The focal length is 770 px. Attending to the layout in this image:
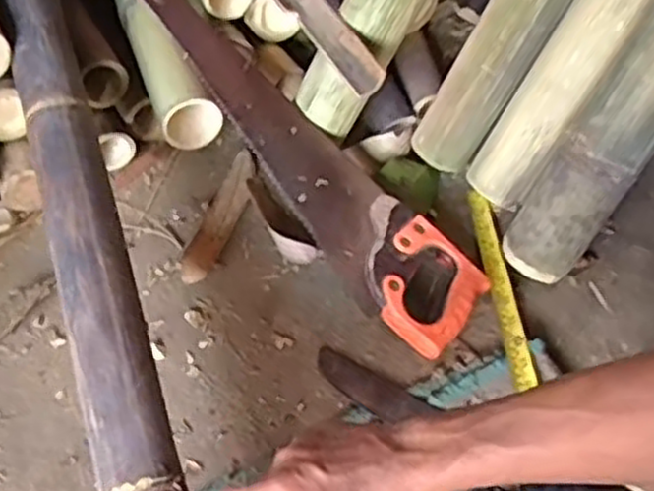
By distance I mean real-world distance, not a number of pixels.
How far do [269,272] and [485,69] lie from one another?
0.972 feet

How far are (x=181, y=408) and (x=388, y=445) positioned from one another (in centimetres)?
25.7

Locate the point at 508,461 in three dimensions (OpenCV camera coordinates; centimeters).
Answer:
(11.1, 13.4, 47.8)

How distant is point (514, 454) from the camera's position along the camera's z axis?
1.565 feet

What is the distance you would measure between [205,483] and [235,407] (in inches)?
3.18

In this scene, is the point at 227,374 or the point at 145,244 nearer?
the point at 227,374

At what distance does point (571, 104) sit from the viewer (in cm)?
76.5

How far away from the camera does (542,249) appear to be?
2.525ft

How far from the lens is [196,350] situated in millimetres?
740

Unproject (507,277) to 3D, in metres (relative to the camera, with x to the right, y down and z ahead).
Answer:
(0.180, 0.034, 0.794)

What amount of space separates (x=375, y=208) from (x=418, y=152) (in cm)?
11.5

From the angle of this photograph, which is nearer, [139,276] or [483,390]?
[483,390]

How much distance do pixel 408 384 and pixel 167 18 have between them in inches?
18.43

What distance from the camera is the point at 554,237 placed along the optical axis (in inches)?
29.92

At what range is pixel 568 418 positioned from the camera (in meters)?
0.463

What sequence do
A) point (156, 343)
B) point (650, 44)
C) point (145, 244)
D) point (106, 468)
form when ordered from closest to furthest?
point (106, 468) < point (650, 44) < point (156, 343) < point (145, 244)

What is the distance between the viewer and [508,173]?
2.733ft

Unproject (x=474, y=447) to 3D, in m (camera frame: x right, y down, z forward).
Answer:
(0.092, 0.128, 0.490)

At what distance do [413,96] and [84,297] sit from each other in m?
0.478

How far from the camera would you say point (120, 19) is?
0.899m

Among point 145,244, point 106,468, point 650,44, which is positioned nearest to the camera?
point 106,468

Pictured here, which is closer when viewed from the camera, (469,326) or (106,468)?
(106,468)

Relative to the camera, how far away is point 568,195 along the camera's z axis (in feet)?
2.409
